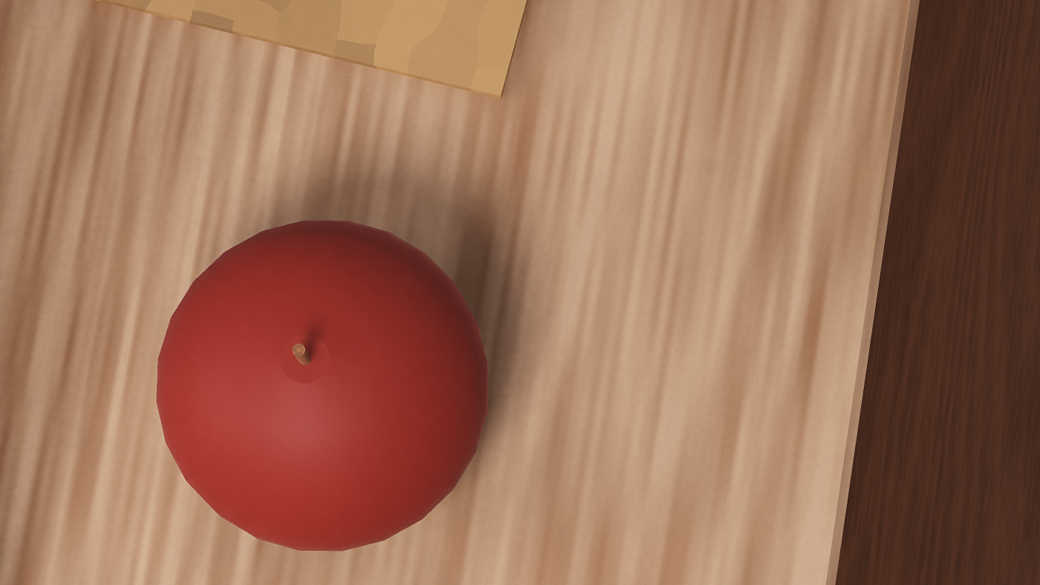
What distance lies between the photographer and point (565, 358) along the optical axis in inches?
29.33

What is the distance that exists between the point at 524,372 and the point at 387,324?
6.3 centimetres

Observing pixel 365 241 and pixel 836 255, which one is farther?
pixel 836 255

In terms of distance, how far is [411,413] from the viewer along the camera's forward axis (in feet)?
2.258

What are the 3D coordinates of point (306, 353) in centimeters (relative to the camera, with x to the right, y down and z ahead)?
(-4.1, 1.2, 67.7)

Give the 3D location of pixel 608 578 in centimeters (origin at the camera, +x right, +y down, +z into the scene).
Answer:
(1.8, 6.0, 73.6)

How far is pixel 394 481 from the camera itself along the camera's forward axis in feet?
2.269

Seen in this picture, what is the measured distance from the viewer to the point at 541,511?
73.9 cm

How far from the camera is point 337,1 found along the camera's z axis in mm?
760

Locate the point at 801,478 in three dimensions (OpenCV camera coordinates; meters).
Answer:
(0.059, 0.039, 0.737)

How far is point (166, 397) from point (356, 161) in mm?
82

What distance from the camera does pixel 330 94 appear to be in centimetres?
75.9

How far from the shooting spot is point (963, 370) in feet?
5.543

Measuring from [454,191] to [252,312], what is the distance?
7.9 centimetres

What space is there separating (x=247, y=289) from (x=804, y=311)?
0.125 metres

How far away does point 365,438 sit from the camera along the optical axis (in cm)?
68.6

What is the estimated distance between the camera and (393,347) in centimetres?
68.8

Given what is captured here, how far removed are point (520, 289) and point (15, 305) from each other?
109 mm

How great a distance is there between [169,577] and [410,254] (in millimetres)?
93
